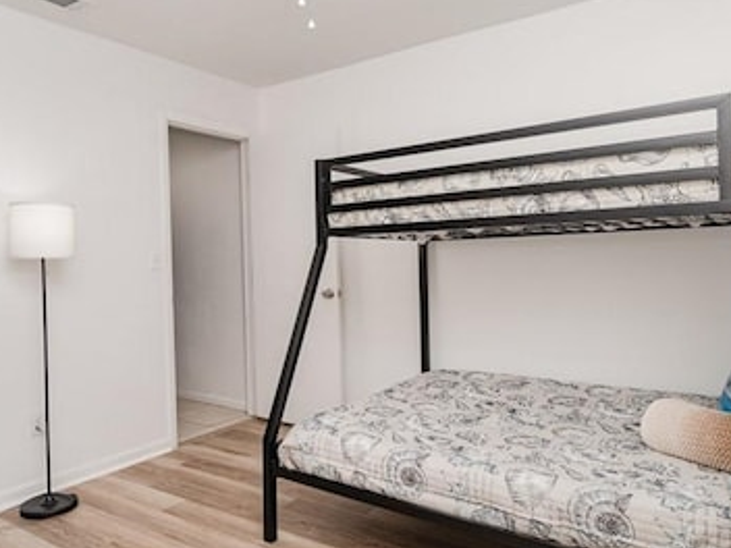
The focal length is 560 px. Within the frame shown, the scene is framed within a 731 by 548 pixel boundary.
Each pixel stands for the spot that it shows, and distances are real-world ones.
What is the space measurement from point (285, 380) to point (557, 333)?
162 cm

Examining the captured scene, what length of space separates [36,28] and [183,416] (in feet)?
9.40

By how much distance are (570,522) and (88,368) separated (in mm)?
2575

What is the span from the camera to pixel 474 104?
3.41 metres

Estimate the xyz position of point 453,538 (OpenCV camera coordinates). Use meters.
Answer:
(0.36, 1.14, 2.47)

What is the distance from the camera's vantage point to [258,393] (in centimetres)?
424

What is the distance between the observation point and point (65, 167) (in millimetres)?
2957

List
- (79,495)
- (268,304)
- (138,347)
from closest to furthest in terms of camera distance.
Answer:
(79,495) → (138,347) → (268,304)

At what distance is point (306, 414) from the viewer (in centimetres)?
407

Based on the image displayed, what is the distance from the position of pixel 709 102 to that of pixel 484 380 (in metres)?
1.82

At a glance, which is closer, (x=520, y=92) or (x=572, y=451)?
(x=572, y=451)

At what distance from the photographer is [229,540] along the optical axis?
2.37 meters

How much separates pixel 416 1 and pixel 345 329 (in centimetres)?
212

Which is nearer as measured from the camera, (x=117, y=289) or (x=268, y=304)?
(x=117, y=289)

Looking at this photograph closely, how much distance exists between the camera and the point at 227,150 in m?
4.41

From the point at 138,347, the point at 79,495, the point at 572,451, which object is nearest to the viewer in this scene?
the point at 572,451

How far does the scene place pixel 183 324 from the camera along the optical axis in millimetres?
4797

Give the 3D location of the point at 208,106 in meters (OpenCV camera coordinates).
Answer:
(-1.13, -1.18, 3.83)

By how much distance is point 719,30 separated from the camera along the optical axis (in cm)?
278

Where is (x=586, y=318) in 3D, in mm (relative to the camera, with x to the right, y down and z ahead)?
(1177, 239, 3148)

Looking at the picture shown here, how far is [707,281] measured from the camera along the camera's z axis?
2.85 meters

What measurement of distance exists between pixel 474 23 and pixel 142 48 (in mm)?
2013
